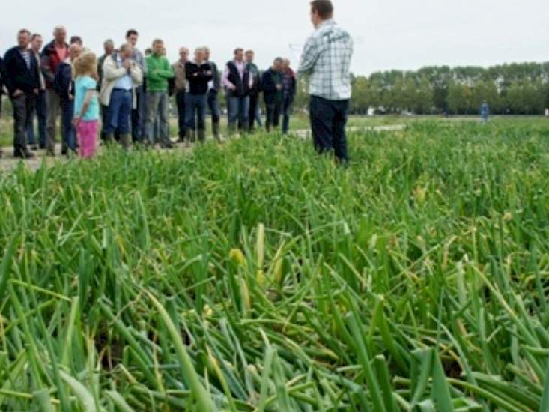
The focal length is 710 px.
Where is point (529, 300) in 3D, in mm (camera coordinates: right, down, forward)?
(548, 204, 1529)

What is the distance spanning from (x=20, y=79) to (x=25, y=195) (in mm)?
7465

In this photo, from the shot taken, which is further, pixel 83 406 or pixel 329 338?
pixel 329 338

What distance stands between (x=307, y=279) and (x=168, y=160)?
309 cm

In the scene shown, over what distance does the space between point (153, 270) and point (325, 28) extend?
191 inches

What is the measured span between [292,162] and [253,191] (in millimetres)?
1339

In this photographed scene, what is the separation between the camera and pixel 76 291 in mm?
1693

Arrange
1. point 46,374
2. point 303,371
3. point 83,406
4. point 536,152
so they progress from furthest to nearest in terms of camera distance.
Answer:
point 536,152 > point 303,371 > point 46,374 > point 83,406

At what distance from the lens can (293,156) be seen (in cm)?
528

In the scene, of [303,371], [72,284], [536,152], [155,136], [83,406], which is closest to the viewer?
[83,406]

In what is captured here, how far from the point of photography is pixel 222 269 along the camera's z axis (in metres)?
1.85

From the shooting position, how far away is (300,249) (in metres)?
2.20

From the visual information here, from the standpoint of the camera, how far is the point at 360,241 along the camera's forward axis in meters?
2.15

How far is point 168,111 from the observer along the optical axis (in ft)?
40.7

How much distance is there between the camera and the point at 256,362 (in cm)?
133

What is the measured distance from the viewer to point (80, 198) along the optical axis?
286 cm

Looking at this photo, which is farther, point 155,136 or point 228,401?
point 155,136

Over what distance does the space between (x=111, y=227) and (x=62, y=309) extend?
0.66 metres

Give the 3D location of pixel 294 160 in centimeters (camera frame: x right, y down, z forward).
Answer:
(14, -31, 481)

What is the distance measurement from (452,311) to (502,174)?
9.73 ft

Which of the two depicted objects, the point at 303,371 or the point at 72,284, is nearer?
the point at 303,371

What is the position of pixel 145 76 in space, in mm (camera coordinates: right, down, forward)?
(-2126, -2145, 11750)

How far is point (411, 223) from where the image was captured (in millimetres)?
2500
